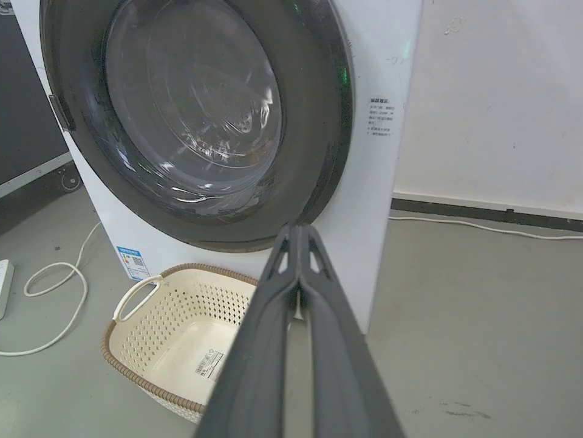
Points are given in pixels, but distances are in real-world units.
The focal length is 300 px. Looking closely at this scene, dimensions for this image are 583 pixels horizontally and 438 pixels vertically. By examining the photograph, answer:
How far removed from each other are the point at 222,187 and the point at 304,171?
18.7 centimetres

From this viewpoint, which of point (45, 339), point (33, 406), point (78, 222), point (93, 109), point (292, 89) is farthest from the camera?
point (78, 222)

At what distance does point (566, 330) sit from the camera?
624mm

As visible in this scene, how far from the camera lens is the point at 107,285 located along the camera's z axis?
0.800m

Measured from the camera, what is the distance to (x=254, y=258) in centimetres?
57.9

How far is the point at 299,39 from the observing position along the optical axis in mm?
318

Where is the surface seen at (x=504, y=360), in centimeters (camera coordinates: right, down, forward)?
(42.7, 28.4, 58.4)

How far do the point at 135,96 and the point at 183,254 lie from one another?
12.60 inches

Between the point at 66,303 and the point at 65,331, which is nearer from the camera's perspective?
the point at 65,331

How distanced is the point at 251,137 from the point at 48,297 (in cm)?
73.9

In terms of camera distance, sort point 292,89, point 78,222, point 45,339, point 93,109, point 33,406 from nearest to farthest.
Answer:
point 292,89 < point 93,109 < point 33,406 < point 45,339 < point 78,222

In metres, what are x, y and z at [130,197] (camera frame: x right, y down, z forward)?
(-0.293, -0.039, 0.539)

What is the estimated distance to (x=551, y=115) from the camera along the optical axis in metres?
0.749

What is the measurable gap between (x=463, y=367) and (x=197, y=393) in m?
0.516

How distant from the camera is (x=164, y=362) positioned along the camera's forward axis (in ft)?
1.982

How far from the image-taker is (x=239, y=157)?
494 mm

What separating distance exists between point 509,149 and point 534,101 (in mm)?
135

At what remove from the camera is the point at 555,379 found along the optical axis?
54.6 cm

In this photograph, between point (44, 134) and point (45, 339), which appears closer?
point (45, 339)

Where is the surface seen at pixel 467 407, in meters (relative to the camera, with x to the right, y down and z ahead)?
(0.315, 0.336, 0.520)

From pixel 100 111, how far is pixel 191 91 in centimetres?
16.1

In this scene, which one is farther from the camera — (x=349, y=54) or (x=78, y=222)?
(x=78, y=222)

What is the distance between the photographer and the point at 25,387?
0.574 metres
